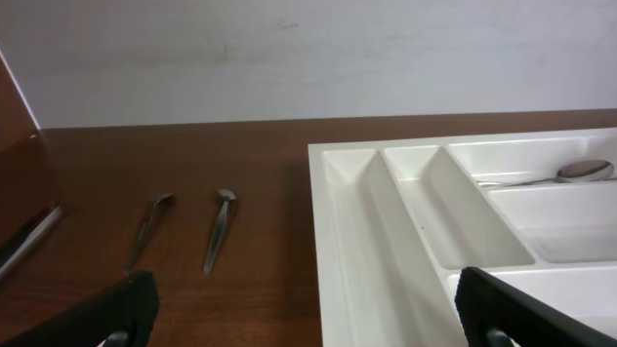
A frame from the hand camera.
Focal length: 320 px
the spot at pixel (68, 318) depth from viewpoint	65 mm
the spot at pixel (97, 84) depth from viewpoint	591 mm
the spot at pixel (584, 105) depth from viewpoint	605 mm
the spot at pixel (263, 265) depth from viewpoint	317 mm
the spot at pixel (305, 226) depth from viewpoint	362 mm
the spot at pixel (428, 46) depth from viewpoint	555 mm
